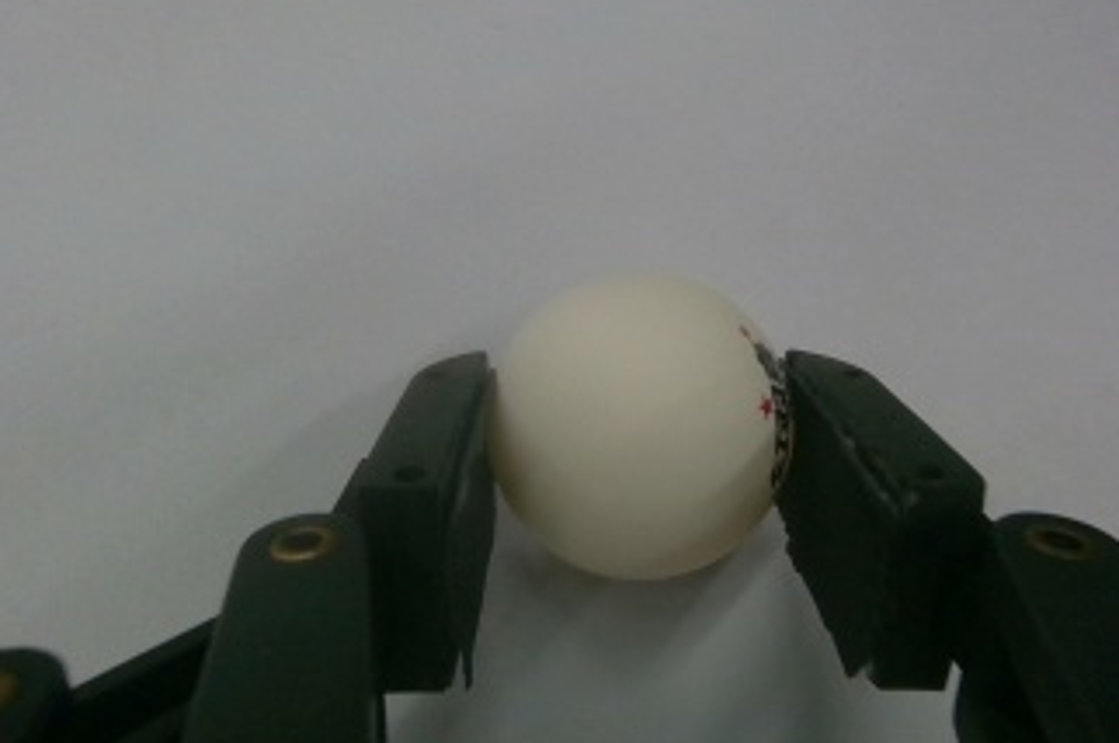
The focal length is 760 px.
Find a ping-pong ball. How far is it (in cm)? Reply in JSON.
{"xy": [641, 428], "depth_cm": 7.1}
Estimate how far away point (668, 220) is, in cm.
15.1
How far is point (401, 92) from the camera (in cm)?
16.5
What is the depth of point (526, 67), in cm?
17.4
